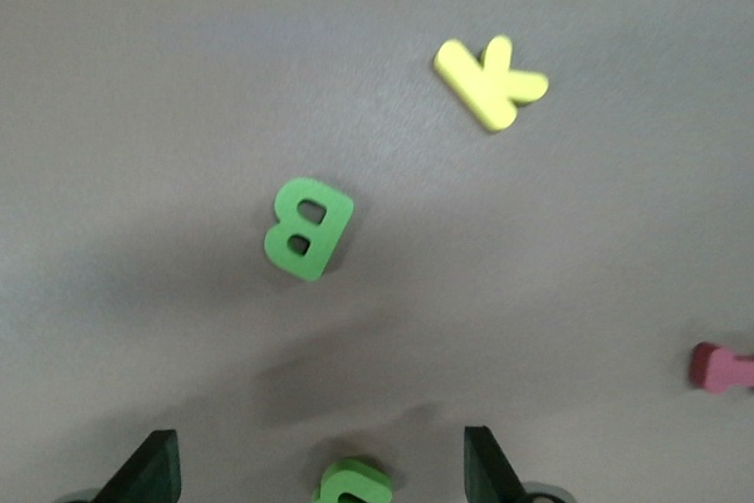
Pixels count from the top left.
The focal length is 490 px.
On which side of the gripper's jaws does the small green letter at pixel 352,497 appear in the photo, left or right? right
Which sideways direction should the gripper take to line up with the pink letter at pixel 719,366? right
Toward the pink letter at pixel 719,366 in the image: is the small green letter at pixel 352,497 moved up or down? up
